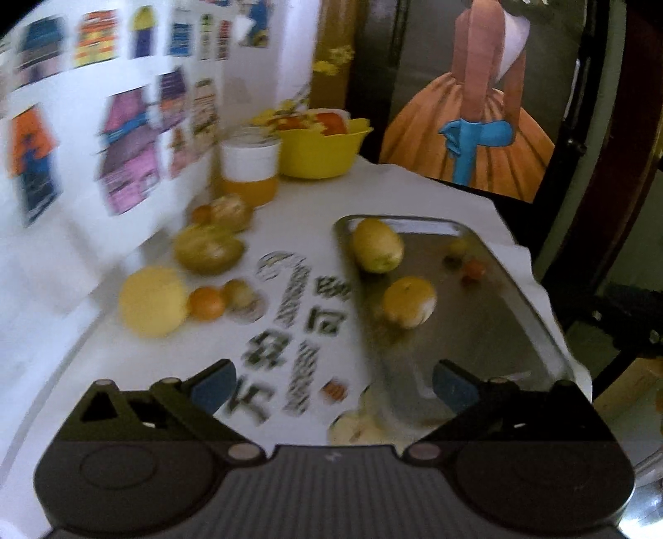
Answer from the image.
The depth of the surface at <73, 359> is 0.188 meters.
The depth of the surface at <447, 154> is 0.827 meters.
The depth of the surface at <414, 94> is 0.712 meters.
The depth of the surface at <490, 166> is 0.841 meters.
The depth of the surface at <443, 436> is 0.066 meters.
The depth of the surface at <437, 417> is 0.207 meters.
